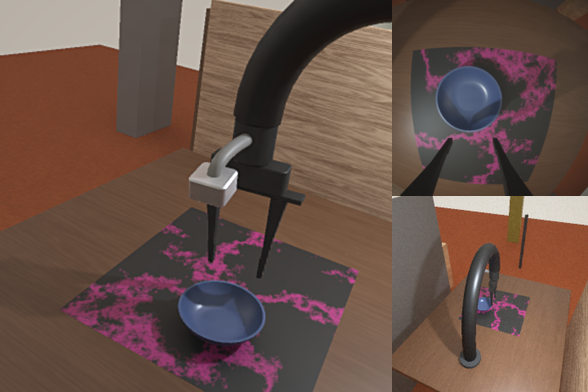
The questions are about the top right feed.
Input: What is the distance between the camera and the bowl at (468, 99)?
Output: Approximately 183 millimetres.
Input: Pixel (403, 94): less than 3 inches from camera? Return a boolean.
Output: False
